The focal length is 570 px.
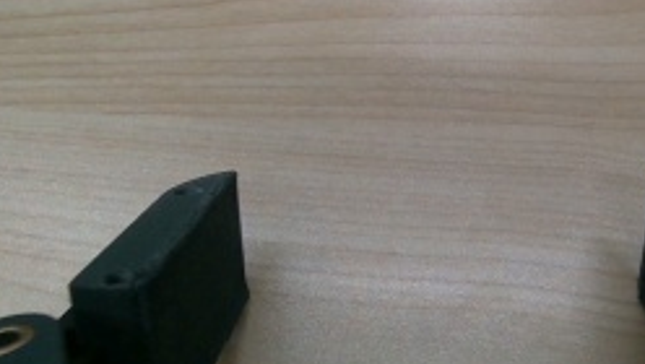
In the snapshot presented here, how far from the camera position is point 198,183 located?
0.289 ft

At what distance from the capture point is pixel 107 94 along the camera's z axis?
5.24 inches

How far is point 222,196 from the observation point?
8.4 cm

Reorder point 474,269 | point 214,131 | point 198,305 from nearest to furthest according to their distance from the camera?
point 198,305 < point 474,269 < point 214,131

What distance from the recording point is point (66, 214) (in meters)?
0.120

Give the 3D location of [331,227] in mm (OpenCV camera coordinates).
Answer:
(2, 9, 111)

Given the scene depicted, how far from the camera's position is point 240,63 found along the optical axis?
13.4 centimetres

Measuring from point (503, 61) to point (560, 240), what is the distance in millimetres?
45

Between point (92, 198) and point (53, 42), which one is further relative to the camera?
point (53, 42)

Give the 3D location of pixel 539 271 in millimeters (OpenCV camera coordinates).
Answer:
(41, 17, 102)

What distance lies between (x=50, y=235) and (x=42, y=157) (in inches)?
0.75

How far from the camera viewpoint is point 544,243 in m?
0.104

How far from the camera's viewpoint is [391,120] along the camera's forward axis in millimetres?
122

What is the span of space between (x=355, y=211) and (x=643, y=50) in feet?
0.256

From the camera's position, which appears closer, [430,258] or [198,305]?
[198,305]

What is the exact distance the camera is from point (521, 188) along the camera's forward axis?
4.34 inches

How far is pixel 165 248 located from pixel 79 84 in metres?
0.080

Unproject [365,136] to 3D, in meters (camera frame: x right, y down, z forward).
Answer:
(0.009, -0.010, 0.120)

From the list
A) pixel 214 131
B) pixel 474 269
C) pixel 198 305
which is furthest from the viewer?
pixel 214 131

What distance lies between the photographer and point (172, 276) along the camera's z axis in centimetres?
7.0
